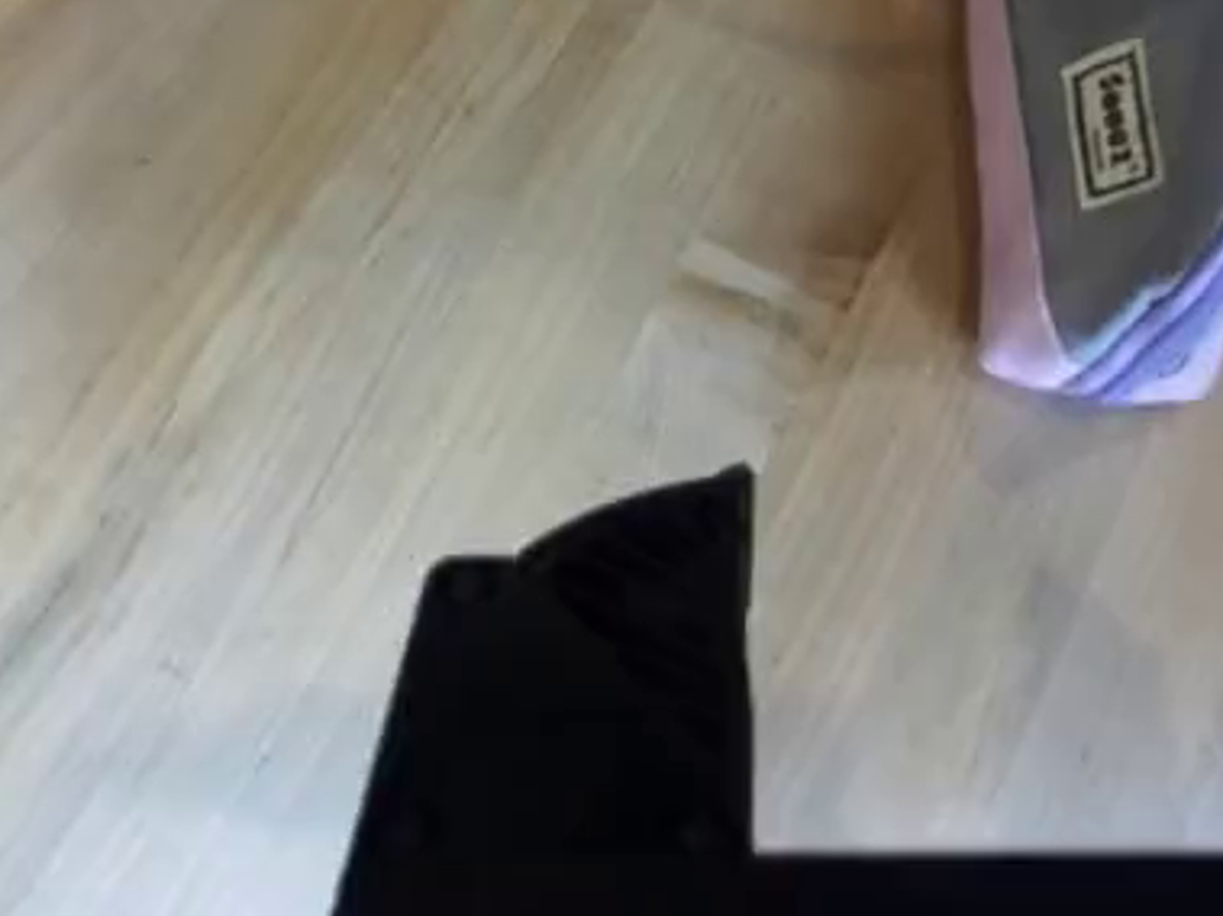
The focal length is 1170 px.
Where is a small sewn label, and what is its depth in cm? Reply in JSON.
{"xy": [1118, 169], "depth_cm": 28.5}
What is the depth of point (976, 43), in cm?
32.7
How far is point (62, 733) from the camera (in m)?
0.266
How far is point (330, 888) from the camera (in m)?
0.268
